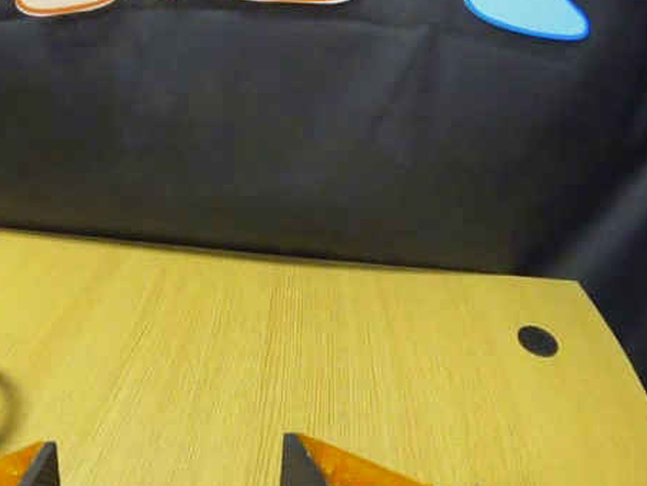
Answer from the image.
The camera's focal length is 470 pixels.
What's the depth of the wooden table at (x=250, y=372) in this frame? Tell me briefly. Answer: The camera is 39.4 centimetres from the wooden table at (x=250, y=372).
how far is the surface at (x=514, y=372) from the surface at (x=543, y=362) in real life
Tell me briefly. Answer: Around 5.1 centimetres.
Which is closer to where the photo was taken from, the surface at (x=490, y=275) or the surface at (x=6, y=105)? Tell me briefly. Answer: The closer one is the surface at (x=6, y=105).
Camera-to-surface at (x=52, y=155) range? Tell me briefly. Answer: The surface at (x=52, y=155) sits about 44.5 centimetres away.
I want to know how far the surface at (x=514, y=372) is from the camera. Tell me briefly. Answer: Somewhere near 44.9 centimetres.
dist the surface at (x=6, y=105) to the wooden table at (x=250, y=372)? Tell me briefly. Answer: My estimate is 42.4 centimetres.
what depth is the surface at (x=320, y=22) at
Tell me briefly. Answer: Somewhere near 42.2 centimetres.
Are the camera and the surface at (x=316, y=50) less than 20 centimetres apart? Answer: No
